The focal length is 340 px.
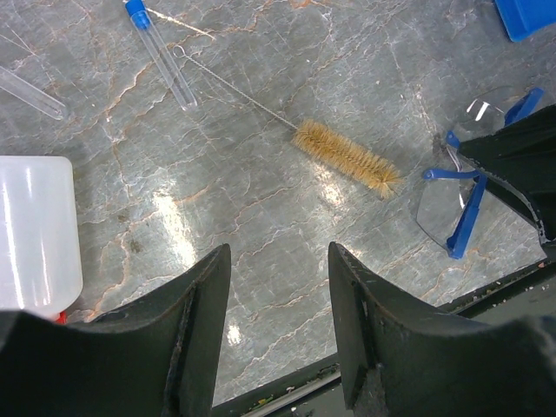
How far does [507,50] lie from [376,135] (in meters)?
0.148

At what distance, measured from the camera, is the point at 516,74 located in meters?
0.312

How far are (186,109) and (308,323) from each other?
20.9cm

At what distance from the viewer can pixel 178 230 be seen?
275 millimetres

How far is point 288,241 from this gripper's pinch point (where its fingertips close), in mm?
144

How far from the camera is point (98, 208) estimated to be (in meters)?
0.263

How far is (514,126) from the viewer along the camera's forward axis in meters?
0.237

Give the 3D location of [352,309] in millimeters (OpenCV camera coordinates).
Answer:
(20, 28, 96)

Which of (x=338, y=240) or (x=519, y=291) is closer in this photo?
(x=338, y=240)

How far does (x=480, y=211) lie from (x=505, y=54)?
0.476 feet

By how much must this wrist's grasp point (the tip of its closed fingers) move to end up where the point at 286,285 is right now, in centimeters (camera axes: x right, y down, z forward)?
(0.5, 4.7, 14.8)

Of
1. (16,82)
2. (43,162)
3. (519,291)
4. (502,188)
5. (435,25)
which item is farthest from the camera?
(519,291)

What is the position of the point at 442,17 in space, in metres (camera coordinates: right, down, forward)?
(0.139, -0.167, 0.293)

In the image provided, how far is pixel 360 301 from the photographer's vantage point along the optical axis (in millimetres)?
88

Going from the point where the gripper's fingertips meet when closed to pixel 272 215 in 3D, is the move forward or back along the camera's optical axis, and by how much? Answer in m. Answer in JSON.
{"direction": "forward", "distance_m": 0.138}

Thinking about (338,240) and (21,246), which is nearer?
(21,246)

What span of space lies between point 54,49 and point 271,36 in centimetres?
16.0

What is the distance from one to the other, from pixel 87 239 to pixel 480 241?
35.0 centimetres

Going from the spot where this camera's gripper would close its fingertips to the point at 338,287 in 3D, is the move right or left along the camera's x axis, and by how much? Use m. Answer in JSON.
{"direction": "right", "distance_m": 0.021}

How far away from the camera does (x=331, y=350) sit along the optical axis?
314mm

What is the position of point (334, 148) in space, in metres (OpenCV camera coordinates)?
(0.041, -0.049, 0.271)

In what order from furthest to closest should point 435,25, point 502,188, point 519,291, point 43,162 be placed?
point 519,291
point 435,25
point 502,188
point 43,162

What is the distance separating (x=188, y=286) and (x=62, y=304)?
0.620ft

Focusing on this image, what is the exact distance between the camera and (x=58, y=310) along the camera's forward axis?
0.758 ft

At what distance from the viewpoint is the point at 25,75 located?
0.243m

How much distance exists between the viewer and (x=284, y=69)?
274 millimetres

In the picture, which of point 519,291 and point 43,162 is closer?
point 43,162
